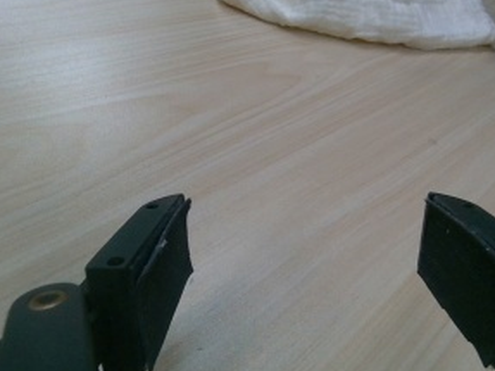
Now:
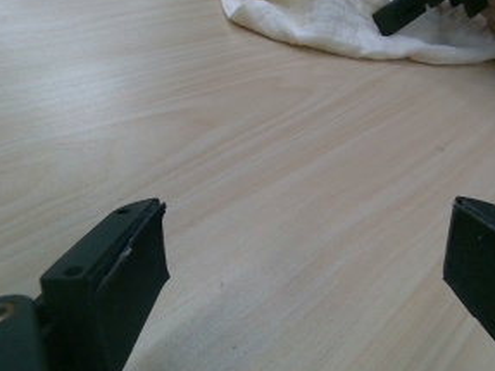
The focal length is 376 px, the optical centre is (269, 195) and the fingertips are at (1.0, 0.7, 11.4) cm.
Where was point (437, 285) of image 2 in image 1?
[420, 285]
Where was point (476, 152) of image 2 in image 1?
[470, 146]
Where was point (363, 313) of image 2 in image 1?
[342, 313]
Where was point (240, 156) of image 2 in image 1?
[220, 144]
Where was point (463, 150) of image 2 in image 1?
[456, 144]
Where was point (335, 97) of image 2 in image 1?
[325, 84]
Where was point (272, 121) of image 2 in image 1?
[257, 108]
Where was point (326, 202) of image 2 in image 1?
[309, 195]
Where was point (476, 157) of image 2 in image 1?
[470, 151]
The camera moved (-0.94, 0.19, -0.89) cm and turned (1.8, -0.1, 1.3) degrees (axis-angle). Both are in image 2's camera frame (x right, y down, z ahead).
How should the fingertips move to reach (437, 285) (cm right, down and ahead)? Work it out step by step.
Match in image 1: (420, 285)
Lens distortion: small
Corrected for the turn = (420, 285) rotated by (-1.8, 0.1, -1.3) degrees = (424, 294)
Parallax in x = 424 - 437 = -13 px
Pixels from centre = 424 - 269 = 155 px
Depth = (focal length * move right - pixels from centre * move ahead) / parallax = (376 * (-0.94) - 155 * (-0.89)) / (-13) = (-353.44 - (-137.95)) / (-13) = -215.49 / (-13) = 16.6 cm
Right of the camera = (x - centre x) * depth / focal length = (437 - 269) * 16.6 / 376 = 7.4 cm
Down from the camera = (y - centre y) * depth / focal length = (285 - 195) * 16.6 / 376 = 4.0 cm
Offset = (right, down, depth) - fingertips = (7.4, 4.0, 16.6) - (1.0, 0.7, 11.4) = (6.4, 3.3, 5.2) cm
Between the fingers? no
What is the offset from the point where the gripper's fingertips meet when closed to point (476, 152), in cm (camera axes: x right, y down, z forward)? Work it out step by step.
Match in image 1: (470, 146)
Lens distortion: small
Corrected for the turn = (470, 146) rotated by (-1.8, 0.1, -1.3) degrees = (469, 153)
Parallax in x = 469 - 476 = -7 px, too small to triangulate
Depth by eye ~ 25.5 cm
Right of the camera ~ 14.2 cm
Down from the camera ~ -2.9 cm
Offset = (right, down, depth) - fingertips = (14.2, -2.9, 25.5) - (1.0, 0.7, 11.4) = (13.2, -3.6, 14.1) cm
Between the fingers? no
